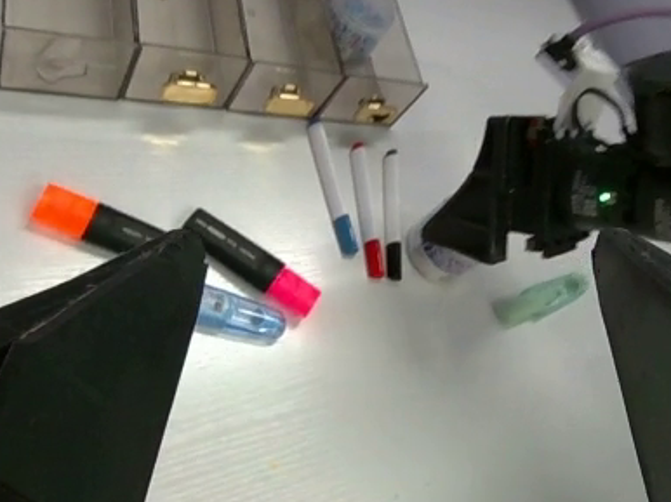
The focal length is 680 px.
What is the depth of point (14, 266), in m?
0.401
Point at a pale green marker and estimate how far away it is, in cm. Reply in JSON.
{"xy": [551, 296], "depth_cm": 61.3}
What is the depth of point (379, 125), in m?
0.621
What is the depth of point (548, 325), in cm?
61.1
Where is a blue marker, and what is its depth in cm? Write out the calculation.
Position in the image: (232, 315)
Endpoints: (235, 340), (247, 298)
Size in pixels = √((247 - 235)² + (340 - 298)²) = 44 px
Real size ≈ 2.8 cm
Distance from the camera = focal length · real size / size in pixels = 680 · 2.8 / 44 = 43.3 cm
